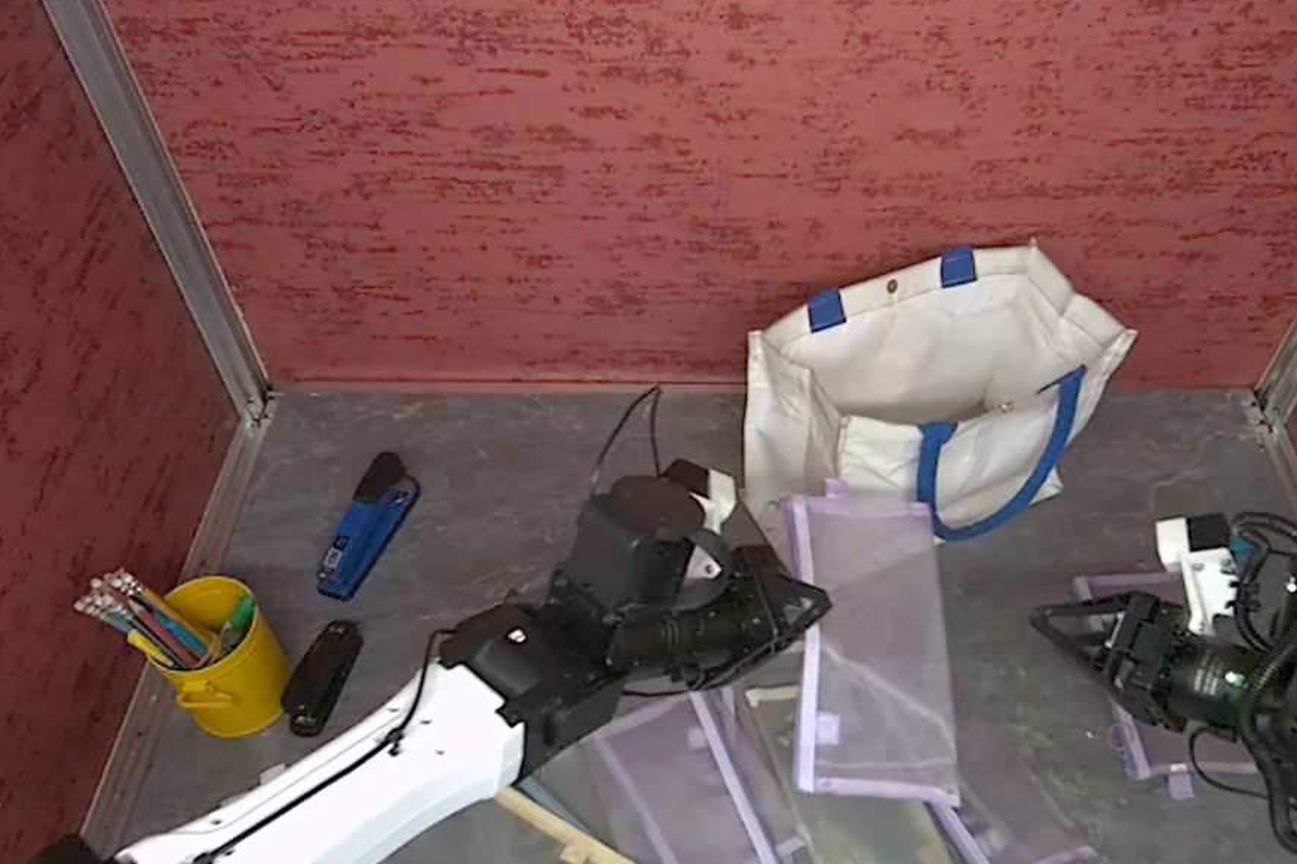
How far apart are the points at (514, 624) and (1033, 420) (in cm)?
60.1
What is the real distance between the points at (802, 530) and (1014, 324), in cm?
43.8
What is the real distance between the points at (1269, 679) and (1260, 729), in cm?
3.4
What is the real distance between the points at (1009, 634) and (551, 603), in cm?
56.9
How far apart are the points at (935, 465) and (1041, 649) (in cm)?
24.0
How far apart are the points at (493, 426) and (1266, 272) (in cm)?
85.0
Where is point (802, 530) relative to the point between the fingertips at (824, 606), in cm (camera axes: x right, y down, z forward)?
-1.4, -5.3, 2.2
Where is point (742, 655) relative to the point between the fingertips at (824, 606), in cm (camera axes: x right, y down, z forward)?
-6.0, 2.3, -8.0
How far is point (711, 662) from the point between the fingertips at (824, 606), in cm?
12.0
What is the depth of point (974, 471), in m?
1.001
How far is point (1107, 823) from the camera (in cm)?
91.6
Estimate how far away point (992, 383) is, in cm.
116.9
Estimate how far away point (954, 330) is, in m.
1.073
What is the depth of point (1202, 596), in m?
0.735
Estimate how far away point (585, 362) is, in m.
1.237
